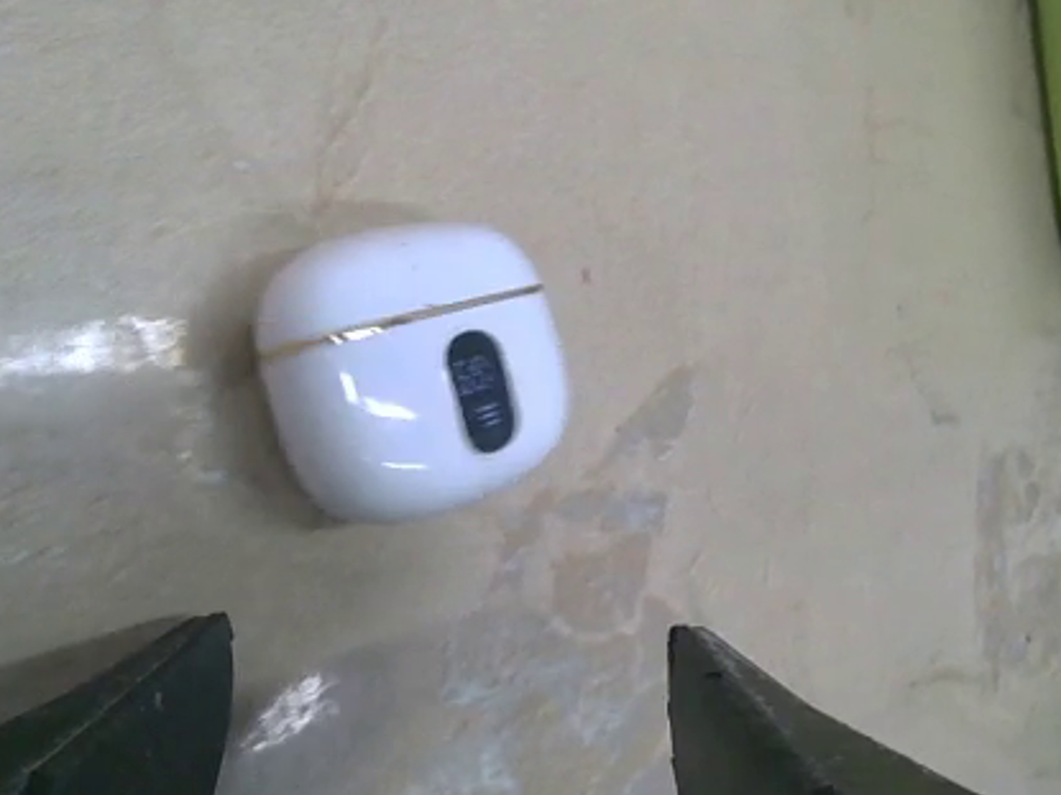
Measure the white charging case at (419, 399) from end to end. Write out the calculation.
Actual size: about 4.3 cm
Opposite edges: (378, 232), (447, 507)
Size in pixels = sqrt((447 - 378)^2 + (507 - 232)^2) = 284 px
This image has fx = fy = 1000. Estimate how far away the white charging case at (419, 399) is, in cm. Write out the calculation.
Depth = focal length * actual size / size in pixels = 1000 * 4.3 / 284 = 15.1 cm
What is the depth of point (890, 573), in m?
0.284
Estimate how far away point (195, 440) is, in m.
0.150
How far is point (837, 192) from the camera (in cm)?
26.3
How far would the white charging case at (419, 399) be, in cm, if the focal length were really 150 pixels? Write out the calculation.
Depth = focal length * actual size / size in pixels = 150 * 4.3 / 284 = 2.3 cm
